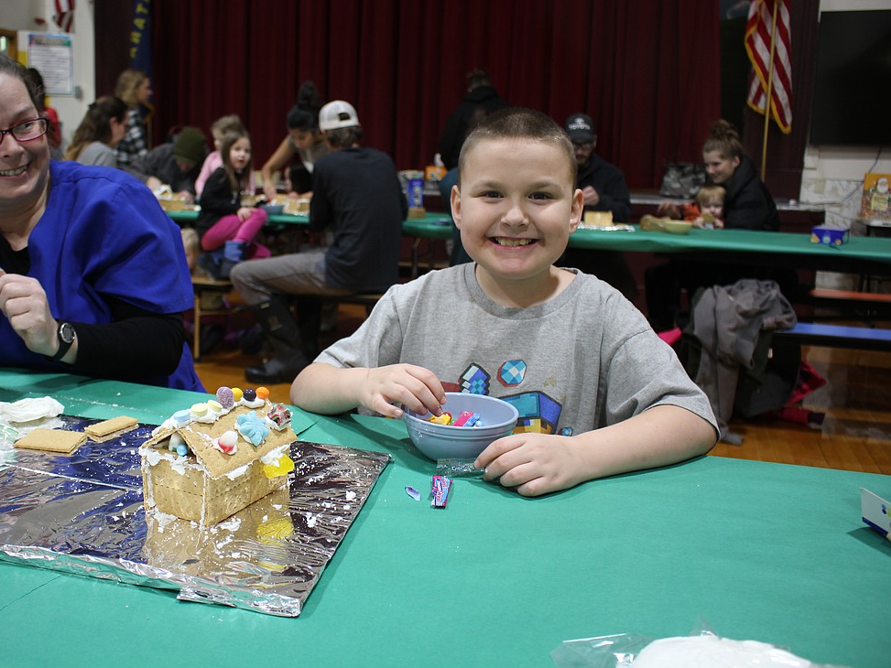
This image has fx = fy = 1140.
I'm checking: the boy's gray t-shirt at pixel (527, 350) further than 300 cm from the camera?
no
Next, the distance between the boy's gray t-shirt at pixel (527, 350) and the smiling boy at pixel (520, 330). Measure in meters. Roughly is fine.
0.03 m
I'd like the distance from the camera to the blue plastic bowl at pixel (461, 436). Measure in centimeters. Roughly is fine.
119 cm
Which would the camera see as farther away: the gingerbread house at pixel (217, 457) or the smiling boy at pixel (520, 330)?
the smiling boy
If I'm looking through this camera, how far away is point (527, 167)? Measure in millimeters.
1353 mm
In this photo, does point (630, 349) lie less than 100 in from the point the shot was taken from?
yes
